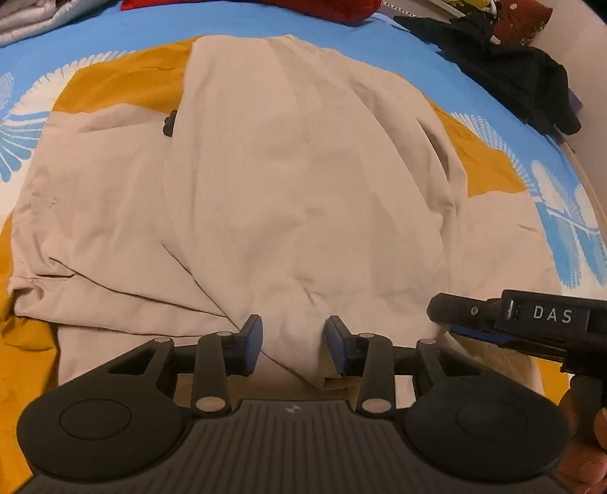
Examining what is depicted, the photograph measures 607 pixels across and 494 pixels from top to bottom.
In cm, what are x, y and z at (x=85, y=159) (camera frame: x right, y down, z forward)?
(-15.6, -7.0, 15.5)

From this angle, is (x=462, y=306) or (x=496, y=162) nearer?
(x=462, y=306)

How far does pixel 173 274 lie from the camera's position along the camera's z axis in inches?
6.03

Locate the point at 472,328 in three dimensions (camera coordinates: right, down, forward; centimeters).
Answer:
(10.8, 4.5, 14.4)

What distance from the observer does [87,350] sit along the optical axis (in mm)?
120

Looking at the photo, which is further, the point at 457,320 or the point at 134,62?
the point at 134,62

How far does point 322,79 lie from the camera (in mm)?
218

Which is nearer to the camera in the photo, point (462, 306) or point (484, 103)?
point (462, 306)

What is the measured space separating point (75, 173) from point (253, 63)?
0.171m

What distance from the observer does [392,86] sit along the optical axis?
0.844 feet

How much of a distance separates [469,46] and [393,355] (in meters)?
0.963

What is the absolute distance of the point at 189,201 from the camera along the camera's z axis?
16.1cm

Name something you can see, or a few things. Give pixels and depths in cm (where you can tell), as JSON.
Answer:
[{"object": "bed", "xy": [113, 30]}, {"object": "orange cloth", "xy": [113, 87], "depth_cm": 18.4}]

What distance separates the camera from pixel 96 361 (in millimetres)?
120

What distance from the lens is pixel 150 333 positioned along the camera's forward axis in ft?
0.448

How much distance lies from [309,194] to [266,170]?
0.102ft

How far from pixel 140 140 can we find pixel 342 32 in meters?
0.486

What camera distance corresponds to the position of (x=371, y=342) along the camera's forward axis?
0.096m
